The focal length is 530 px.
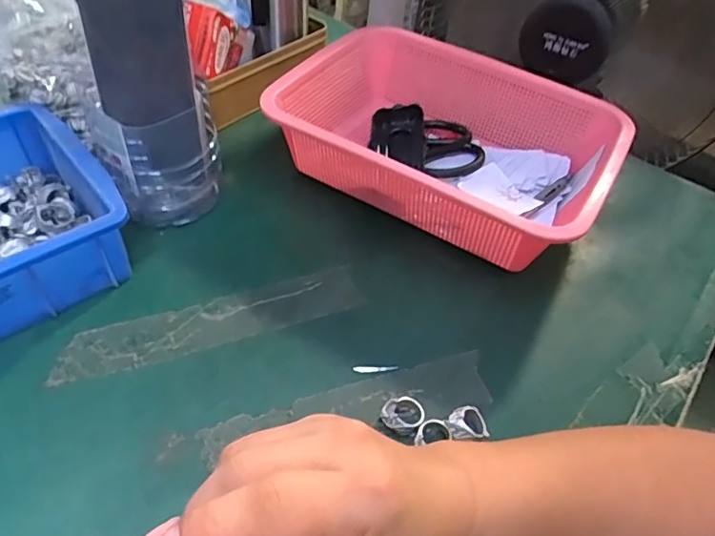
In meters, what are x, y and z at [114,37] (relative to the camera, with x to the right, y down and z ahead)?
(-0.181, -0.172, 0.398)

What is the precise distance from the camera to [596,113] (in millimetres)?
498

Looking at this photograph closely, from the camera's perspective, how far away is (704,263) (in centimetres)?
49.5

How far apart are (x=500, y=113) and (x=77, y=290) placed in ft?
1.432

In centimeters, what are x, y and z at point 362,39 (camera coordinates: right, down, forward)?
(0.6, -24.0, 56.2)

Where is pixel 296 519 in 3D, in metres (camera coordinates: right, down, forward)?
(-0.020, 0.082, 0.173)

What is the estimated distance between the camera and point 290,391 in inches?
14.75

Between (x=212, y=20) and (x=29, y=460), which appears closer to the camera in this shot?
(x=29, y=460)

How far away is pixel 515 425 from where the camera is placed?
1.212ft

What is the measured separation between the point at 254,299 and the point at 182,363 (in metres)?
0.075

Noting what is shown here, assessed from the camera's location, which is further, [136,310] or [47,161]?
[47,161]

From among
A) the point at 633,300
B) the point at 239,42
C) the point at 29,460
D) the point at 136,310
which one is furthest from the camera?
the point at 239,42

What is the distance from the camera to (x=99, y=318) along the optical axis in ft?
1.321

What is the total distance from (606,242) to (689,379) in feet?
0.468

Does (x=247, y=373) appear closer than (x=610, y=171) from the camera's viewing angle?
Yes

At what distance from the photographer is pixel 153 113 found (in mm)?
427

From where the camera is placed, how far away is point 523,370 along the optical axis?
406 mm

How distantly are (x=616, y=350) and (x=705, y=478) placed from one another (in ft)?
0.519

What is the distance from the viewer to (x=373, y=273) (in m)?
0.451

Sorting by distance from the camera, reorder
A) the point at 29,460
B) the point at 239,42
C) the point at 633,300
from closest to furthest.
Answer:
the point at 29,460 < the point at 633,300 < the point at 239,42

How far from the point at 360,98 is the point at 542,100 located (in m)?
0.195

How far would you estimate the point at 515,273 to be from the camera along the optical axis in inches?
17.98

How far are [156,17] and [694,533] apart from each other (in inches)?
18.20
